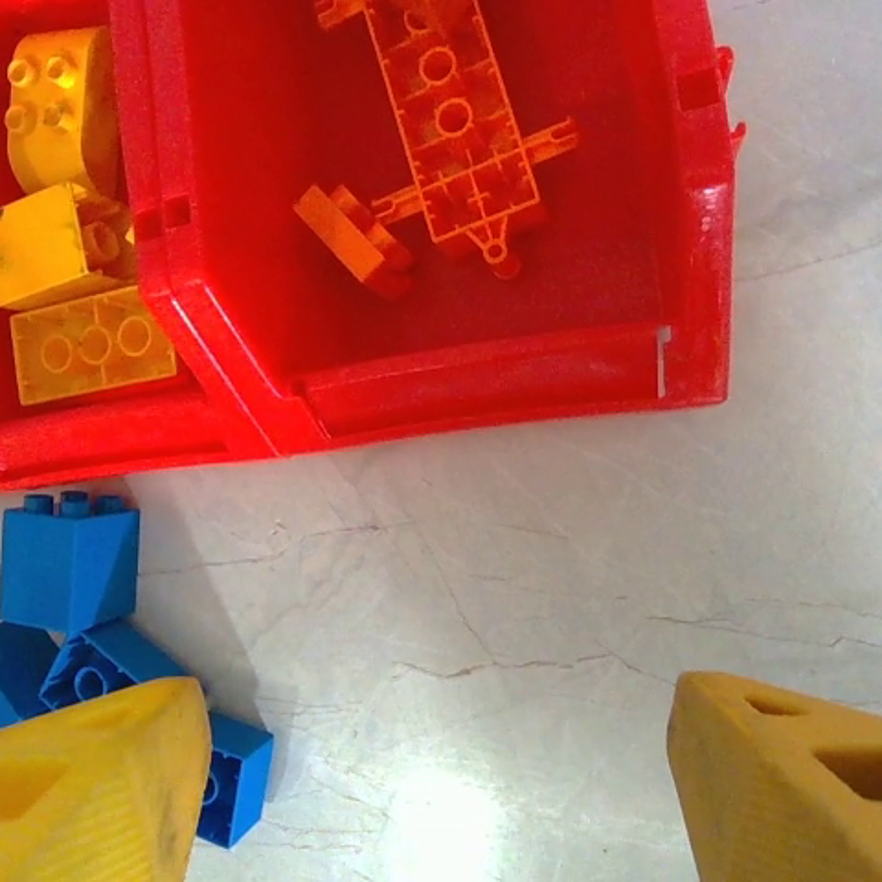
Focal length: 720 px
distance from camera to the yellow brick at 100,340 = 23.9 centimetres
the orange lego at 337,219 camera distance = 19.9 centimetres
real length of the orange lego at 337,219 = 3.9 centimetres
